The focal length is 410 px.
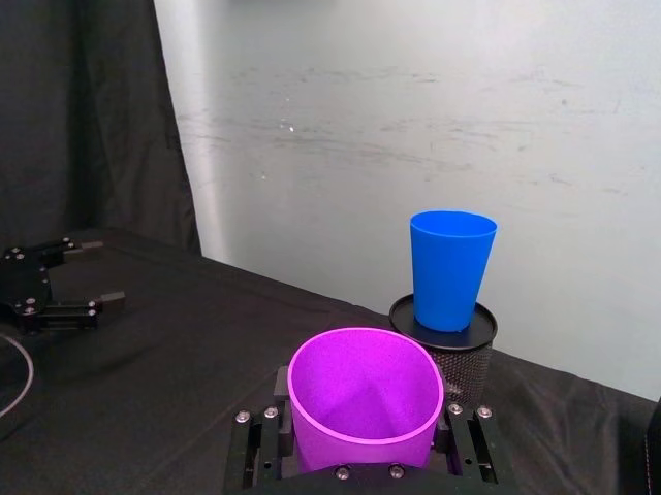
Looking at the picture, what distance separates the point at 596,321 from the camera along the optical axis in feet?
2.17

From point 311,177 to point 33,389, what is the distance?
61.5cm

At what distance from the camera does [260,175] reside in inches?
37.39

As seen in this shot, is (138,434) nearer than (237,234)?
Yes

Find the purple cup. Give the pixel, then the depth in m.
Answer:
[363,397], 0.164 m

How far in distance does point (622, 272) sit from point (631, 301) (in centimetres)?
5.0

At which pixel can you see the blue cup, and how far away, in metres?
[450, 268], 0.286 metres

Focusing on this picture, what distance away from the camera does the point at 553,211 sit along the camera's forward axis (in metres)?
0.64

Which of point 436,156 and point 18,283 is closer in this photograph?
point 18,283

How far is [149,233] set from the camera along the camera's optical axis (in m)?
0.94

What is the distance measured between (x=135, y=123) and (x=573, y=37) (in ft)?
2.66

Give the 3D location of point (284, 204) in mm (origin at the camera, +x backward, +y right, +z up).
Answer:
(-939, -104, 100)

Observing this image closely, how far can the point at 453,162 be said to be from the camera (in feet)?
2.30

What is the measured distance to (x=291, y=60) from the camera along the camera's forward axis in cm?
80.5

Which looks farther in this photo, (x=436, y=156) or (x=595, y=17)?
(x=436, y=156)

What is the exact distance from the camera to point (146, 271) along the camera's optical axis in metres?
0.63

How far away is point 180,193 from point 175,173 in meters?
0.05

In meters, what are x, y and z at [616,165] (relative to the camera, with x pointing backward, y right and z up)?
(-0.579, 0.411, 0.119)

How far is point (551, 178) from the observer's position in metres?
0.63
